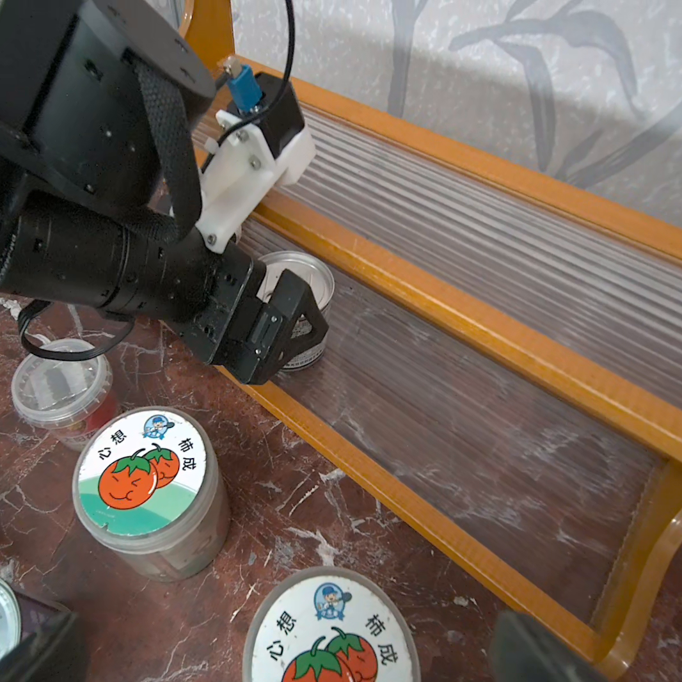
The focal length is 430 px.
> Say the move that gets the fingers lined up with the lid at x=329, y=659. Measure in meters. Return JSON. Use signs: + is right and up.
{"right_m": 0.019, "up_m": -0.112}
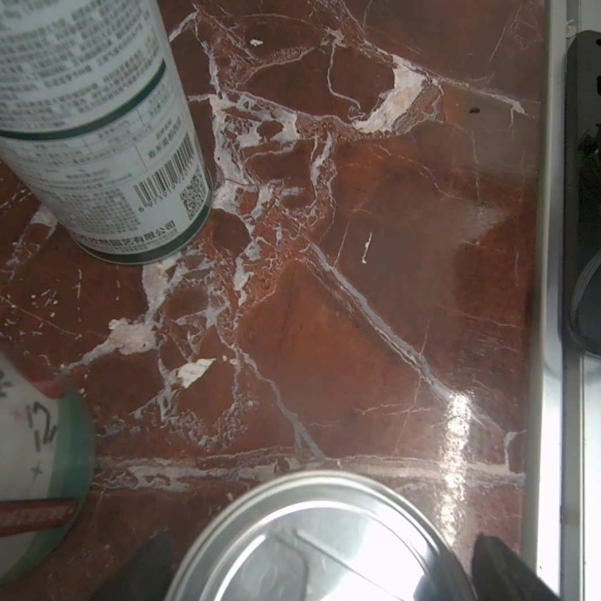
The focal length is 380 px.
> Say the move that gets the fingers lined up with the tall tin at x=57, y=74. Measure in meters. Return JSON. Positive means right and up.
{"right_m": -0.072, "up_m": 0.101}
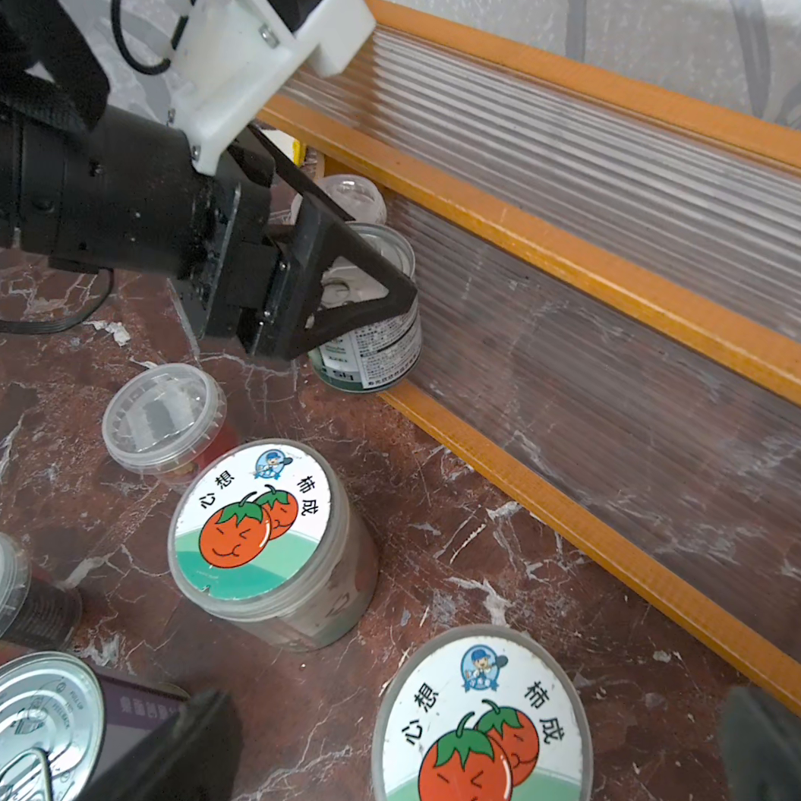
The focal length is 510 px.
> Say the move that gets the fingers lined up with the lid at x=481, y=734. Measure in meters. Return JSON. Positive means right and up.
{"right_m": 0.000, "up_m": -0.101}
